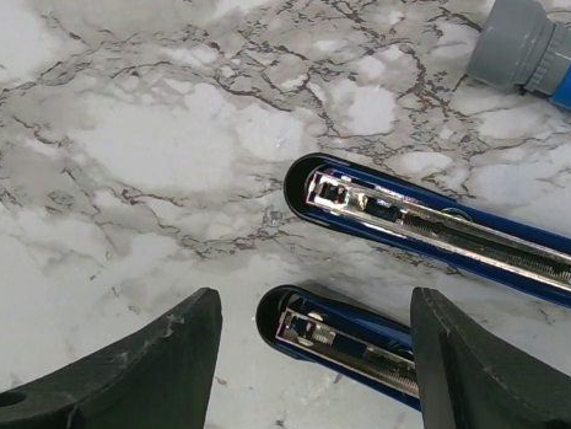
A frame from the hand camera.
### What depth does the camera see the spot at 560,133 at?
The spot at 560,133 sits about 20.4cm away.

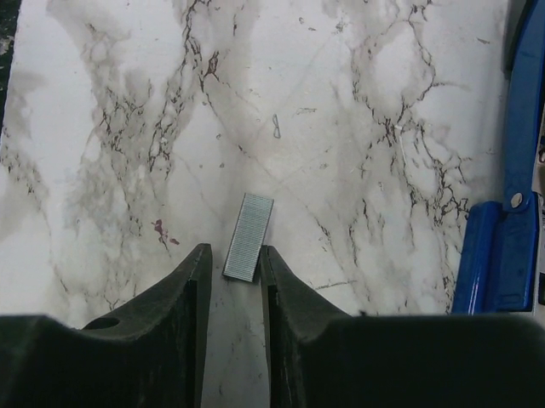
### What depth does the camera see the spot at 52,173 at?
The spot at 52,173 sits about 16.0cm away.

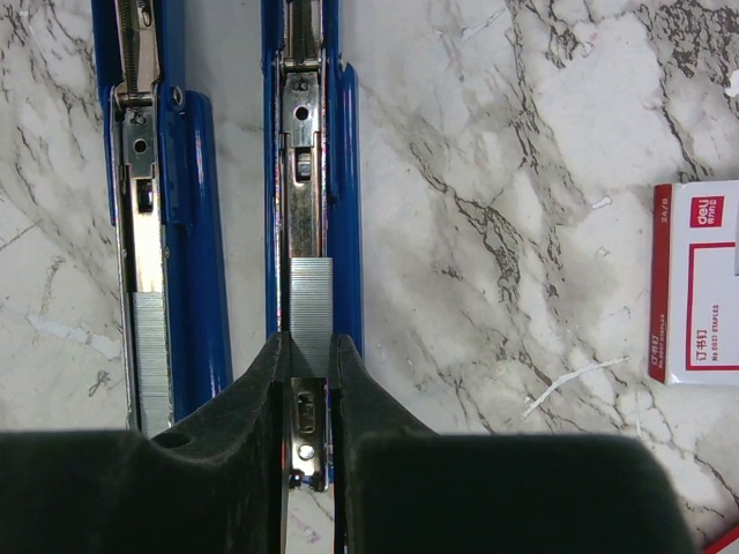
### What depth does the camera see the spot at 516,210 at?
The spot at 516,210 sits about 18.1cm away.

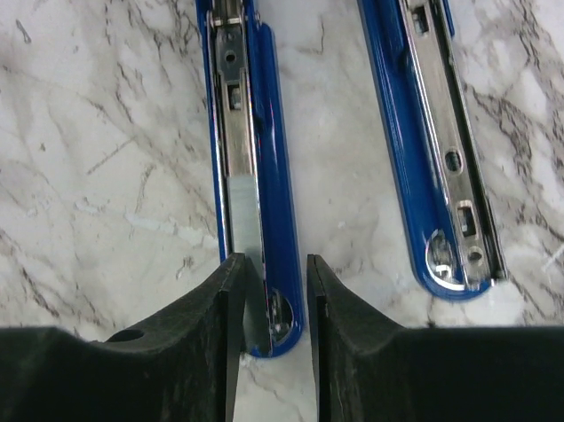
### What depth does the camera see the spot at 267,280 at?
The spot at 267,280 sits about 15.9cm away.

